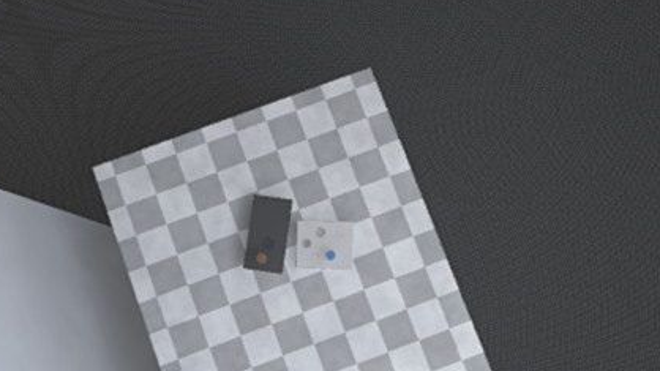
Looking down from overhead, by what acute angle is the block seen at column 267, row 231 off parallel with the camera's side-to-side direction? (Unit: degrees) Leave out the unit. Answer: 83
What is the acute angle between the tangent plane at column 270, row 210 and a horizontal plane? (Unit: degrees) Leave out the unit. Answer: 0
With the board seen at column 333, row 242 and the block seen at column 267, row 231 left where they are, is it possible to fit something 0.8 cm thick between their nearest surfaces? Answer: Yes.
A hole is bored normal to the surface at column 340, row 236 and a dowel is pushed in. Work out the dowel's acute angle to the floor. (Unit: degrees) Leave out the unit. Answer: 90
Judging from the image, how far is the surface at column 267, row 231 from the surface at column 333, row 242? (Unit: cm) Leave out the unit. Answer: 12.0
